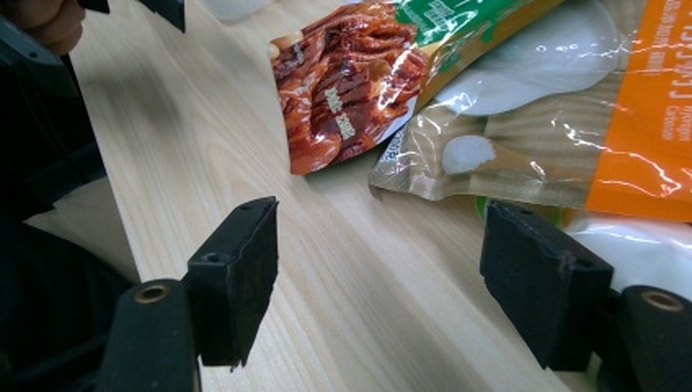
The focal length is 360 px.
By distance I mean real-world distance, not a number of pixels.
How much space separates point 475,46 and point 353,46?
3.43 inches

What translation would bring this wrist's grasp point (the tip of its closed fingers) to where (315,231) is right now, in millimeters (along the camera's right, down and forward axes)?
(-24, 12, 72)

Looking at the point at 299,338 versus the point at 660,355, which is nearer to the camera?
the point at 660,355

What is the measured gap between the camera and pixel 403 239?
0.567 feet

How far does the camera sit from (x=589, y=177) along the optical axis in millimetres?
120

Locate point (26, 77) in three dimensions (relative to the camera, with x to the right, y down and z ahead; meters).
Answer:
(-0.154, -0.057, 0.171)

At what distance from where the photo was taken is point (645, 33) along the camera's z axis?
153 mm

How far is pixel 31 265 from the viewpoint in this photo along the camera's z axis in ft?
0.82

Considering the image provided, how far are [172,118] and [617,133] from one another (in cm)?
26.8

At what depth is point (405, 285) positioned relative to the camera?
6.30 inches

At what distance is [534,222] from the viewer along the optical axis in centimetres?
8.4

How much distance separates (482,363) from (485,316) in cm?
1.8

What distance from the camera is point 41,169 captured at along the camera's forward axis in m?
1.01

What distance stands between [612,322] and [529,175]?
0.08m

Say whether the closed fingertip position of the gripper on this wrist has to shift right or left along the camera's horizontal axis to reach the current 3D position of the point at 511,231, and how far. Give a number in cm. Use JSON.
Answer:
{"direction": "right", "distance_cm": 3.1}

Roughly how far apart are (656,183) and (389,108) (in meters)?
0.12

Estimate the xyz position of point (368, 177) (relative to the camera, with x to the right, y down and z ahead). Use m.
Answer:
(0.011, -0.010, 0.181)

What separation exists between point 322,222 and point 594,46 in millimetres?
151

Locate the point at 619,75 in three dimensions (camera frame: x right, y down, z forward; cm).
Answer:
(11.2, -4.9, 14.4)

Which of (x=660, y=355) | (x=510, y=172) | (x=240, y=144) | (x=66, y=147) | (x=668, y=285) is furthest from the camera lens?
(x=66, y=147)

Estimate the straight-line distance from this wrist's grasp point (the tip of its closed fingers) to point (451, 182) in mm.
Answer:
56

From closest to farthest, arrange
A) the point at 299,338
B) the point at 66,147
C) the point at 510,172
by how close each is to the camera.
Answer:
the point at 510,172 < the point at 299,338 < the point at 66,147

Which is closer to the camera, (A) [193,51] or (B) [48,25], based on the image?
(B) [48,25]

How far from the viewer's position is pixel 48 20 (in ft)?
0.80

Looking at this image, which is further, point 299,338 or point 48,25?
point 48,25

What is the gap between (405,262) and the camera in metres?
0.17

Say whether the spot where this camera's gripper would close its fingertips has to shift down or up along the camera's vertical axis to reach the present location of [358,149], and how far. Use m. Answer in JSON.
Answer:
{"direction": "up", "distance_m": 0.032}
